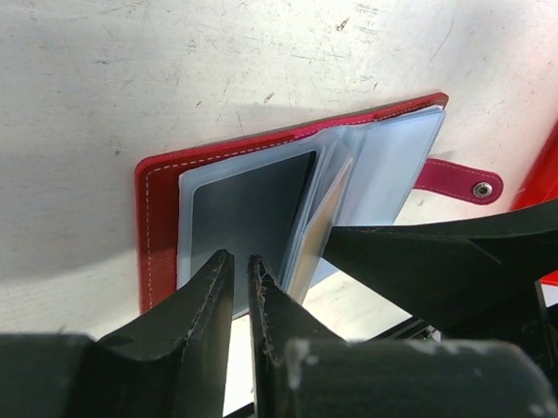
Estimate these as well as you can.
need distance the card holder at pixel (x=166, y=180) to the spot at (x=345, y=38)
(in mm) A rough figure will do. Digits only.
77
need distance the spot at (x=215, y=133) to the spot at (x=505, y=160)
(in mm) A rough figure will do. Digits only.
285
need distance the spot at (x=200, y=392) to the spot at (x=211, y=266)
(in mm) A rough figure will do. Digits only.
49
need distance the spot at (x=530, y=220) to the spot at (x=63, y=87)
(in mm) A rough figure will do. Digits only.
167
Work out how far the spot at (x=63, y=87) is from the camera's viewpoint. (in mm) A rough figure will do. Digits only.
95
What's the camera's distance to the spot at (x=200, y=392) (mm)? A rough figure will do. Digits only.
80
